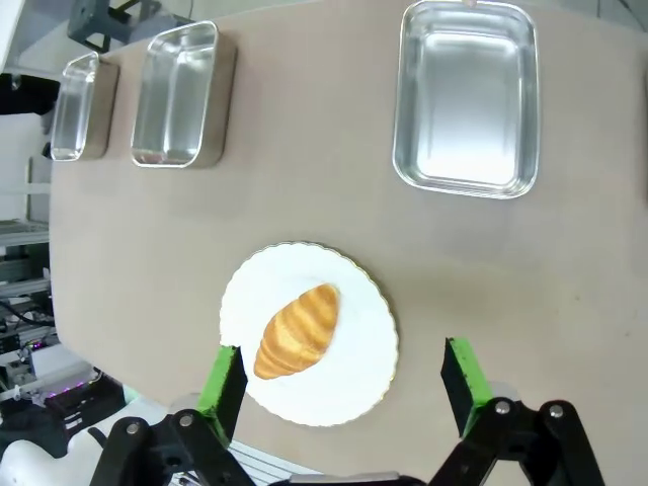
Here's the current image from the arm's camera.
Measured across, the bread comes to 7 cm.
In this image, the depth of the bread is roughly 38 cm.
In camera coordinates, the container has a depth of 33 cm.
